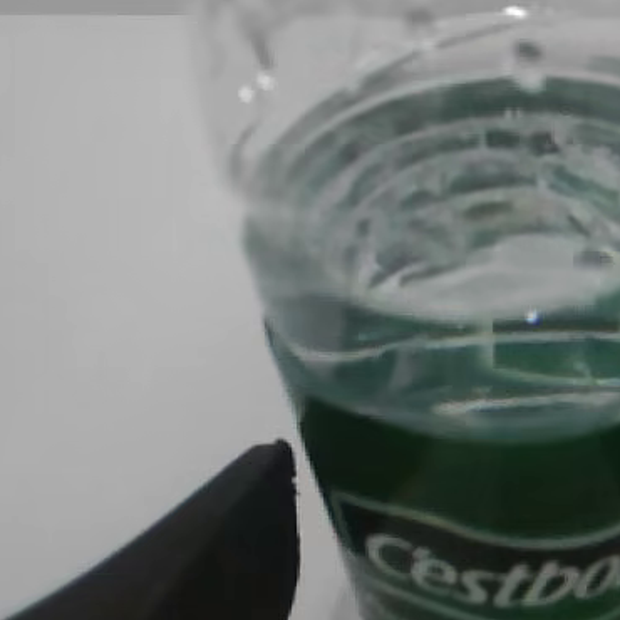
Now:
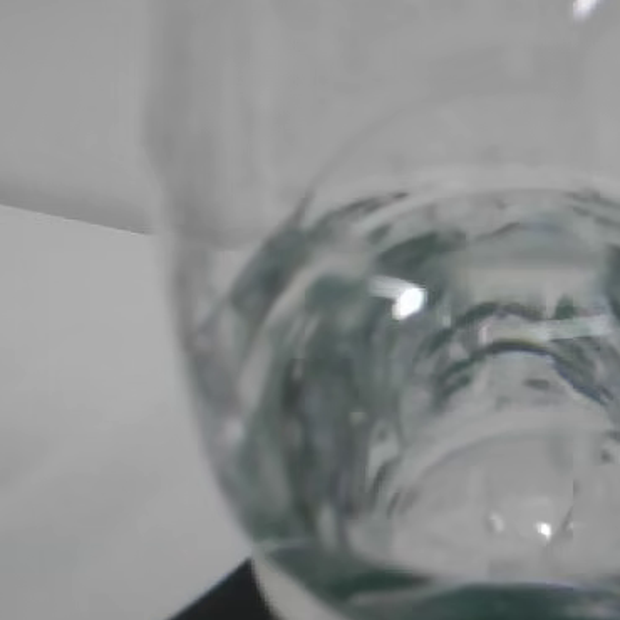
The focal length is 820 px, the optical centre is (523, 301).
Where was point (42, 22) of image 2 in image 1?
out of view
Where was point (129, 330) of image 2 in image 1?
out of view
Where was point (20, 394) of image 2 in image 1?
out of view
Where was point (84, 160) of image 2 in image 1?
out of view
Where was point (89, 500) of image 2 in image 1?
out of view
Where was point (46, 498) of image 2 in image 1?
out of view
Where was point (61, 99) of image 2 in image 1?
out of view
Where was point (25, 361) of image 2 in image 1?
out of view
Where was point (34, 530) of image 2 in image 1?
out of view
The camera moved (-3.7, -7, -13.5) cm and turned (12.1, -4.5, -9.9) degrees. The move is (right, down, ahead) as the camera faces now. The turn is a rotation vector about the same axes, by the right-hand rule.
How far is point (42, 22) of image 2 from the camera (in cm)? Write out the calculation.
Same point in image 1: out of view, so can't triangulate
Depth by eye ≈ 54.8 cm
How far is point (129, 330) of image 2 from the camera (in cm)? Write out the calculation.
Same point in image 1: out of view, so can't triangulate
Depth by eye ≈ 49.6 cm
